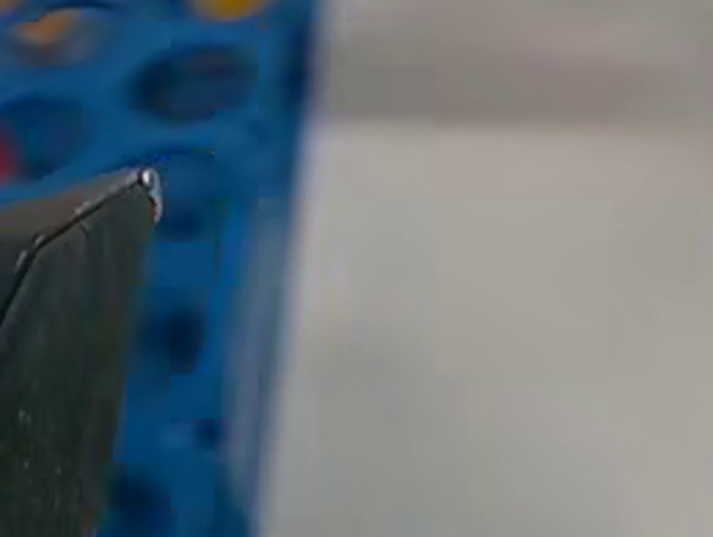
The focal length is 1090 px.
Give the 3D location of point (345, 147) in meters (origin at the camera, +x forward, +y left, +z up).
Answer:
(0.273, 0.003, 0.031)

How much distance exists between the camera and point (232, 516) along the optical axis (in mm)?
191

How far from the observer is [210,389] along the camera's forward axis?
0.174 m

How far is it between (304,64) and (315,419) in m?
0.104

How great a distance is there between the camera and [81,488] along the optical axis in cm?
8.4

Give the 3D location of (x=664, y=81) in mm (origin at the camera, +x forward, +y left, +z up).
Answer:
(277, -81, 49)

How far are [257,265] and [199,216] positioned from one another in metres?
0.016

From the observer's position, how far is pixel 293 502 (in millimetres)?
210

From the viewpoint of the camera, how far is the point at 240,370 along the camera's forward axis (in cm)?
19.3

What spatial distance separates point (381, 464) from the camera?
213mm

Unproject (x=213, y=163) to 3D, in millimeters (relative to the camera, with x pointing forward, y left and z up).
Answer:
(206, 27, 20)

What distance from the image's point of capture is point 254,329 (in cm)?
20.9

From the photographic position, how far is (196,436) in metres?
0.170

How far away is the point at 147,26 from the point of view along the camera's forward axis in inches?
9.41
